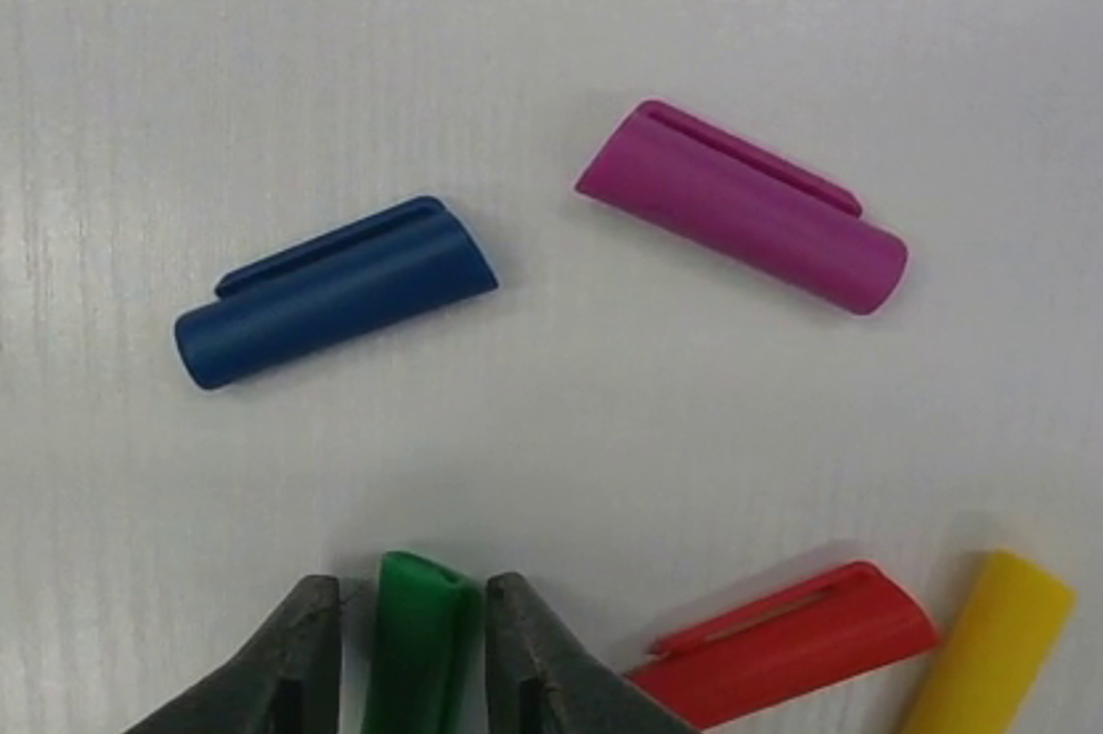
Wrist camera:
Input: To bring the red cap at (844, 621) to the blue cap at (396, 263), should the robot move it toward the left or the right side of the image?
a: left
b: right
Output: a: left
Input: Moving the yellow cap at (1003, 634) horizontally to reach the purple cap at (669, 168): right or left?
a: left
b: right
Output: a: left
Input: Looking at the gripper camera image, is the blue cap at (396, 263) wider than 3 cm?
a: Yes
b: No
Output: b: No
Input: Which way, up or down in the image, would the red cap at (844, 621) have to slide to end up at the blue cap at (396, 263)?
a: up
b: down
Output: a: up
